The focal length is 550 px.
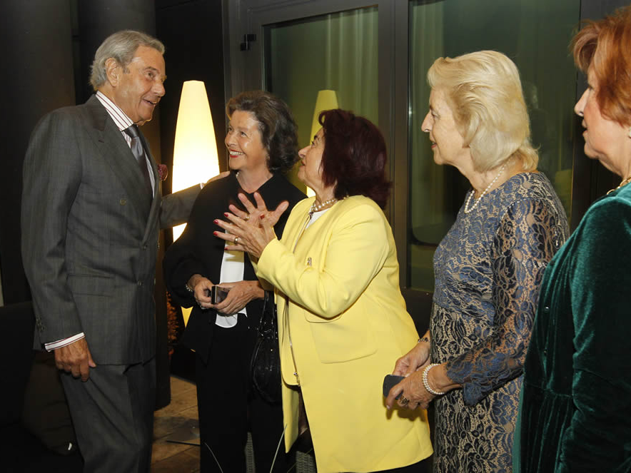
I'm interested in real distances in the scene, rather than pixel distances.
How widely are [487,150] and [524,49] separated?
1.98 m

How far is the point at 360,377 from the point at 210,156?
2.24 meters

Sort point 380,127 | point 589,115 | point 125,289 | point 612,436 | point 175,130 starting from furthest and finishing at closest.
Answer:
1. point 175,130
2. point 380,127
3. point 125,289
4. point 589,115
5. point 612,436

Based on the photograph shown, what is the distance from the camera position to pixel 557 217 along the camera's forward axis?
4.24 feet

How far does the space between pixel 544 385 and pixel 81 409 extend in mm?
1635

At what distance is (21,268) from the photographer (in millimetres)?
3405

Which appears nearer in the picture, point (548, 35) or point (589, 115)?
point (589, 115)

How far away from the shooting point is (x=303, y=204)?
2.06 metres

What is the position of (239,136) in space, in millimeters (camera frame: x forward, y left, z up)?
(2353, 323, 424)

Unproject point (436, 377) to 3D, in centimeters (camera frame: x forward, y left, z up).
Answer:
(144, -32, -37)

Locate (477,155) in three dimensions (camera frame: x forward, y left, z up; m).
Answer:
(1.42, -0.42, 0.21)

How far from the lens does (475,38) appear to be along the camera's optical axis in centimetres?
321

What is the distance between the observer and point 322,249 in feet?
5.58

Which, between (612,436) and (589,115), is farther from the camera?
(589,115)

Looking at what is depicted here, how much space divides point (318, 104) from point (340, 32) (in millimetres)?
500

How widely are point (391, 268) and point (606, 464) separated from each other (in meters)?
1.00

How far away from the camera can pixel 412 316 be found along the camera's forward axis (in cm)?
255

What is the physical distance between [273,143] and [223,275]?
1.99 feet

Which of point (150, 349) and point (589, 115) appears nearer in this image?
point (589, 115)

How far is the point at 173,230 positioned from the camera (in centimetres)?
352

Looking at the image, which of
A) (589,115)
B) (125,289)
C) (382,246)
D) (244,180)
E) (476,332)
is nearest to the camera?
(589,115)

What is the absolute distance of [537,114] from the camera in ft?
9.99

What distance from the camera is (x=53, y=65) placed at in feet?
10.5
